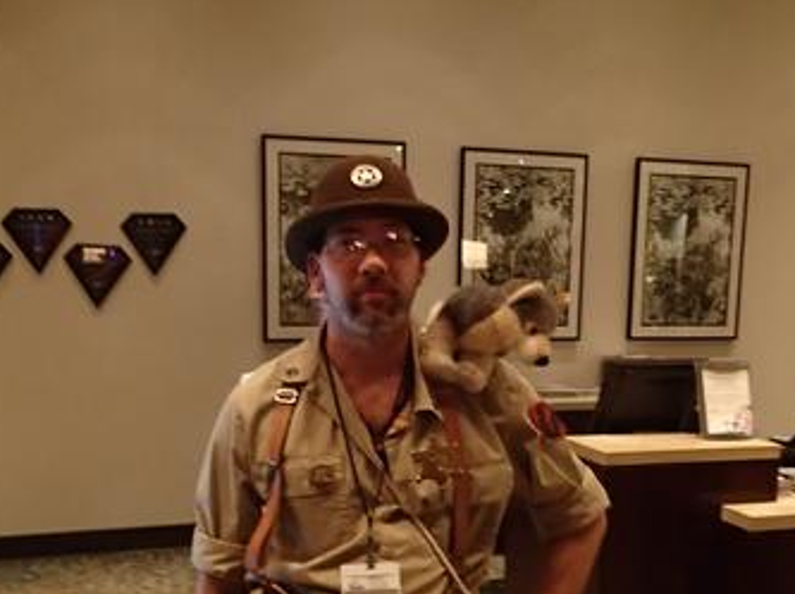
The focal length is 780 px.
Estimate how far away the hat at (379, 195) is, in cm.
129.7
